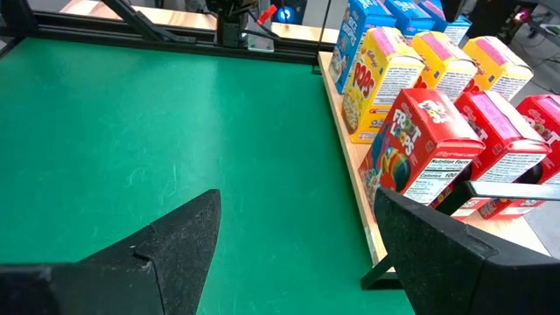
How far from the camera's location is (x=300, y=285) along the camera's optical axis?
0.923 ft

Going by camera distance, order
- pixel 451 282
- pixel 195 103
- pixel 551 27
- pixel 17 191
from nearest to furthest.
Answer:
pixel 451 282 → pixel 17 191 → pixel 195 103 → pixel 551 27

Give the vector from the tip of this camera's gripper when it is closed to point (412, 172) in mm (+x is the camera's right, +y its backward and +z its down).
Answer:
(100, -125, -3)

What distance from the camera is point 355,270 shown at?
0.30 m

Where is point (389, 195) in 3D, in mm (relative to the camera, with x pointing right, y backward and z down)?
(38, -98, 14)

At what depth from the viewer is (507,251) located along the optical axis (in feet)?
0.20

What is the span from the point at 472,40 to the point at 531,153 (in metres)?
0.19

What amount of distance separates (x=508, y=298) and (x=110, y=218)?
334 millimetres

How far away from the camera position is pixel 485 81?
323 millimetres

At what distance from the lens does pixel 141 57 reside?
50.5 centimetres

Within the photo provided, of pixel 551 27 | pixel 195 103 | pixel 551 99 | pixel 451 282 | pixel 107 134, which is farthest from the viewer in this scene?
pixel 551 27

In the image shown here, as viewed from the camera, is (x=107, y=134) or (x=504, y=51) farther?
(x=107, y=134)

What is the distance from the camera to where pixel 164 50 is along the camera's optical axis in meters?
0.53

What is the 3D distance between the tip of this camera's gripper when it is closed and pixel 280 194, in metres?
0.24

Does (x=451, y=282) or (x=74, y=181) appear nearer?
(x=451, y=282)

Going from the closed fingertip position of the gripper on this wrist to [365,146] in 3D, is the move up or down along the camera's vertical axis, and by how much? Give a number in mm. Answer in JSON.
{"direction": "up", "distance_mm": 29}

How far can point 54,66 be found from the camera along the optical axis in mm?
456

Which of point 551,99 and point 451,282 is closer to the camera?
point 451,282

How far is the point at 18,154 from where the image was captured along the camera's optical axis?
336 millimetres

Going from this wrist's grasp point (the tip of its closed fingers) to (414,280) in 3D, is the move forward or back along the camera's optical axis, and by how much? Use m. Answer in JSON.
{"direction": "back", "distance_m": 0.027}

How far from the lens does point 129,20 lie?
0.49 m

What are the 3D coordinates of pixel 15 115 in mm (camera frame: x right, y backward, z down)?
(-352, -376, -53)

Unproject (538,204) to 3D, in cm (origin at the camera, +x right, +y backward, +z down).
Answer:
(27.2, -29.4, 5.2)

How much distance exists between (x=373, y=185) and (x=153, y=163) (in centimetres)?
26.3

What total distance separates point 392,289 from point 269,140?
0.24 meters

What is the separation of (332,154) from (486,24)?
321.8cm

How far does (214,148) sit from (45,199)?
19.3 centimetres
